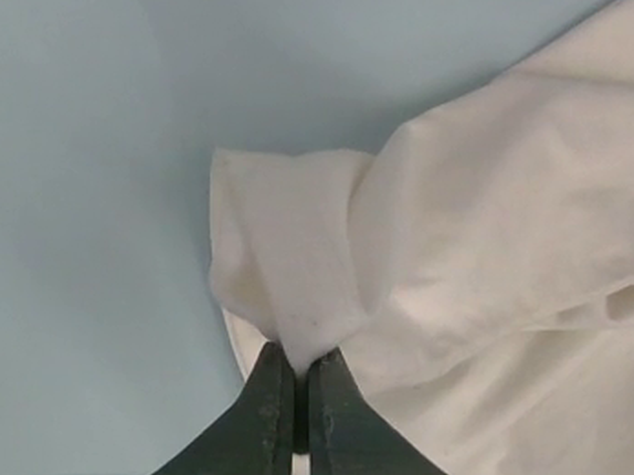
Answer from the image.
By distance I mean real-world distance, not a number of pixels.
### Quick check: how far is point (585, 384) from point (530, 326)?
About 4.2 centimetres

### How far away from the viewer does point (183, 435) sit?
About 32.2 centimetres

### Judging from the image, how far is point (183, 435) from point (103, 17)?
About 18.1 centimetres

